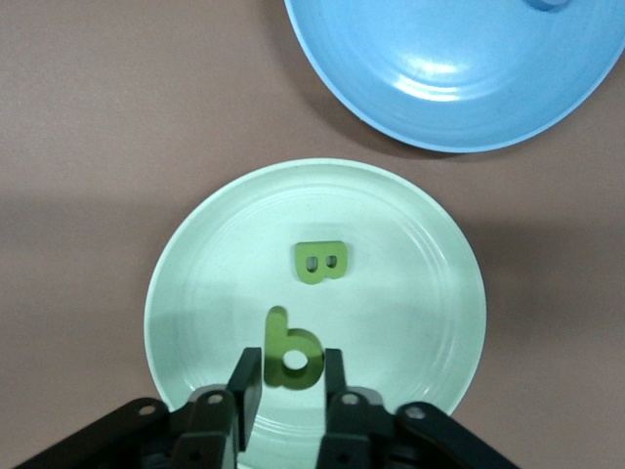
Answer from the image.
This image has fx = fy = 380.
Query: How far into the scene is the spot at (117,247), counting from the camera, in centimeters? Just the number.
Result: 22.5
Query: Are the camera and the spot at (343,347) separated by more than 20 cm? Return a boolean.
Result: true
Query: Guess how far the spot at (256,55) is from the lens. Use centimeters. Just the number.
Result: 21.4
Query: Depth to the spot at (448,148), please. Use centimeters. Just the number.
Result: 21.0
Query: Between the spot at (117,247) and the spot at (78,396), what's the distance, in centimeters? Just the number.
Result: 10.1
